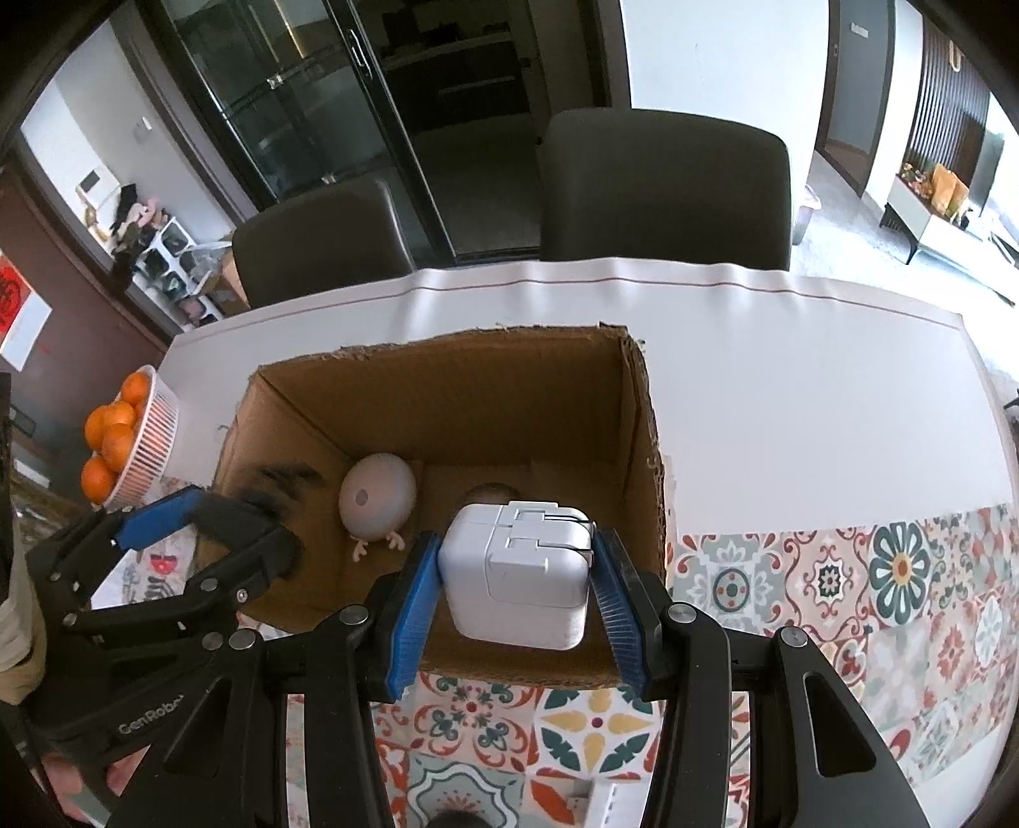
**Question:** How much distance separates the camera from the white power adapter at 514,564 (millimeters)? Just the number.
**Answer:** 95

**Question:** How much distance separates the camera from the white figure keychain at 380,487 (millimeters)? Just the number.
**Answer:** 274

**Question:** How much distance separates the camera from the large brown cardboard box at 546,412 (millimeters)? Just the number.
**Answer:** 230

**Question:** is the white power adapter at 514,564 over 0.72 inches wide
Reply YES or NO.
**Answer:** YES

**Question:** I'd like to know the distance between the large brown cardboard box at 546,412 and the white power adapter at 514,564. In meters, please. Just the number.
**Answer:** 0.144

